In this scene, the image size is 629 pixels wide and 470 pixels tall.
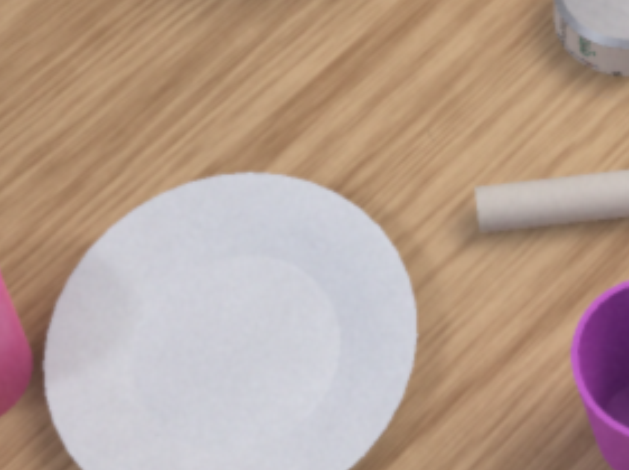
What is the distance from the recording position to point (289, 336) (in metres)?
0.733

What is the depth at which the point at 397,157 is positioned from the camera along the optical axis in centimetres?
78.0

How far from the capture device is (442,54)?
809 millimetres

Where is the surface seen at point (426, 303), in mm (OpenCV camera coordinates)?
(59, 36, 734)

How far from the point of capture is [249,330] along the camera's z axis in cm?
73.9

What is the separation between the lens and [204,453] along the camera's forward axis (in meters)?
0.709

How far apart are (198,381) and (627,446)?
0.233 metres

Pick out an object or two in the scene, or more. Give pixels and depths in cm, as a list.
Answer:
- can [627,3]: 76.3 cm
- plate [229,348]: 73.6 cm

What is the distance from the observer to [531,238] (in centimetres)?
74.2

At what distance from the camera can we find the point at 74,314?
0.744m

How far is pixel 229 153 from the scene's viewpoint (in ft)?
2.622

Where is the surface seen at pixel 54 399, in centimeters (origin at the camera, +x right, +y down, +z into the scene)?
(-13.1, 8.3, 71.9)
